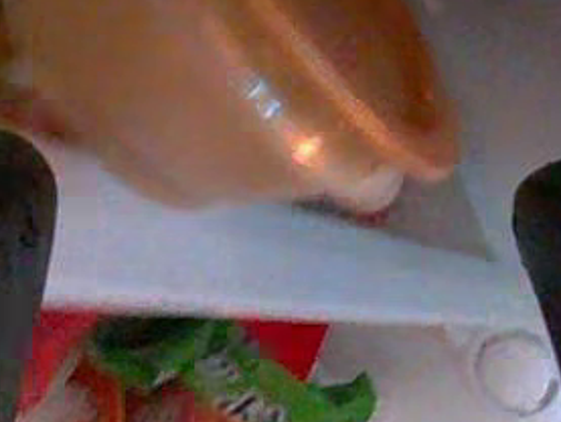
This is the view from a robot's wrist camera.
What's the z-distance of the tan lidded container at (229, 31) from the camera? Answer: 14.4 centimetres.
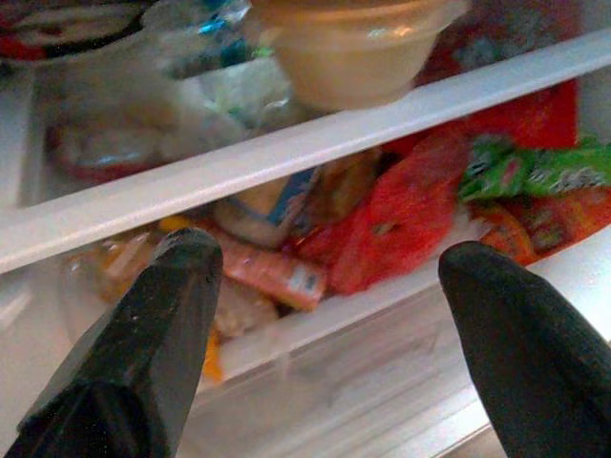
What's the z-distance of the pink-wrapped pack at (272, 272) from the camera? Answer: 34.7 centimetres.
